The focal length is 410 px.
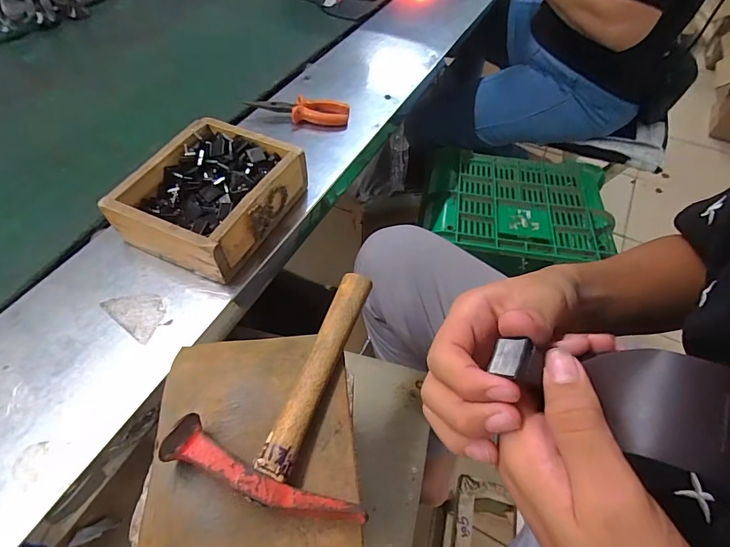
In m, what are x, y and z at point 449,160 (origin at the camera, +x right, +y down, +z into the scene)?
(0.194, -0.262, 0.945)

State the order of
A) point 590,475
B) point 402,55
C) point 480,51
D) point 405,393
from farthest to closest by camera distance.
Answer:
point 480,51, point 402,55, point 405,393, point 590,475

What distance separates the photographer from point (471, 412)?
0.609ft

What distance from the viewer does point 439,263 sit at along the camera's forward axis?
535 millimetres

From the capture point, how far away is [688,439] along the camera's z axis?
0.154 m

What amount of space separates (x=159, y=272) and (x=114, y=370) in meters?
0.116

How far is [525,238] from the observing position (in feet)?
2.602

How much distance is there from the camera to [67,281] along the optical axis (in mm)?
442

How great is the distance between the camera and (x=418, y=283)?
527 mm

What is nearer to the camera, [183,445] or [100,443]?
[183,445]

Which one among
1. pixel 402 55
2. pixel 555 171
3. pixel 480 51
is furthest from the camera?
pixel 480 51

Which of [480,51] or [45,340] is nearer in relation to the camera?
[45,340]

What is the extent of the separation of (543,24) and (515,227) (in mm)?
474

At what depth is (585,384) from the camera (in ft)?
0.573

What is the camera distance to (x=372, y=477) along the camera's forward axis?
1.453 ft

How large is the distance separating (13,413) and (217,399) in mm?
189

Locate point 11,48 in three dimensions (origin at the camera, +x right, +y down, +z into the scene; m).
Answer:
(-0.679, -0.432, 0.784)

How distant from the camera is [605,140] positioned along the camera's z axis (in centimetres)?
92.2

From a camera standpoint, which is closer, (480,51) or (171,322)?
(171,322)

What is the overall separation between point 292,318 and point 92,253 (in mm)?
529

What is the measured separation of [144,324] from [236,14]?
84.5cm

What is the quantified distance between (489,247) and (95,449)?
0.671 meters

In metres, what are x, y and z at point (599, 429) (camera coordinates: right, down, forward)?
(0.092, 0.061, 0.161)
